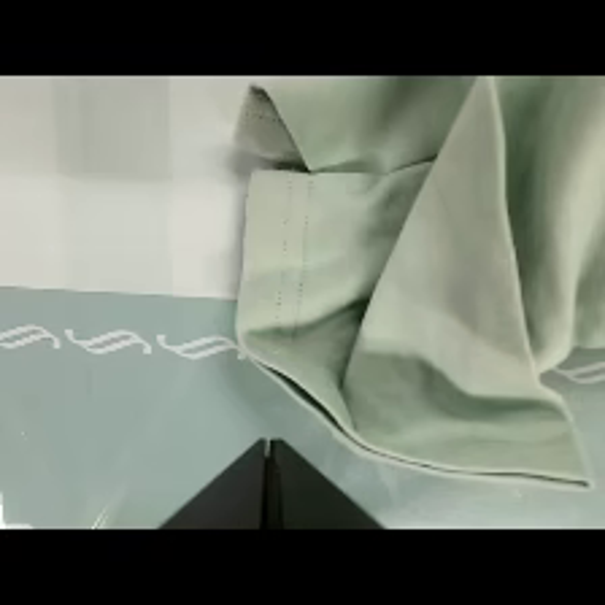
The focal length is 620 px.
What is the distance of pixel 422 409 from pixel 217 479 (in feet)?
0.34

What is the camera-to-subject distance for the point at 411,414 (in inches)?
9.21

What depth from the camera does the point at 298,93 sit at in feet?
0.66

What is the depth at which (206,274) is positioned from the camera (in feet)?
0.78

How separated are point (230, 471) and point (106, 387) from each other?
0.355 feet

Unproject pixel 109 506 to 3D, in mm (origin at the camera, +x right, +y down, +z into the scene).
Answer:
(-68, 75, 274)

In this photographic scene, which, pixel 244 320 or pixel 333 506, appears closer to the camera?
pixel 333 506

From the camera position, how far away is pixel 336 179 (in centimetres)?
21.8

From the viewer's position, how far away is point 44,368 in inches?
10.08

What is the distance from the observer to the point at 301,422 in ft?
0.83

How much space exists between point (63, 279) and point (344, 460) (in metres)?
0.14

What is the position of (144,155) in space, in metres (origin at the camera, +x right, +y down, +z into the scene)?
(-0.043, -0.066, 0.225)

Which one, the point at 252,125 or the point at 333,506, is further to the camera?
the point at 252,125

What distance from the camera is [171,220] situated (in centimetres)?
23.2

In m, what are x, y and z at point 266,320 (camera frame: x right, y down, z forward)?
(0.001, -0.006, 0.235)

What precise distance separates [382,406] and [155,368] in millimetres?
92

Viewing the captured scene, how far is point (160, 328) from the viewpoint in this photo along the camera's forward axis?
9.69 inches

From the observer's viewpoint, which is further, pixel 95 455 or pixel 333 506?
pixel 95 455

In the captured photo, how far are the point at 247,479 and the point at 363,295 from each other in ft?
0.32

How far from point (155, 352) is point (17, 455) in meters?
0.08

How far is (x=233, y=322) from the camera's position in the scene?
0.24m
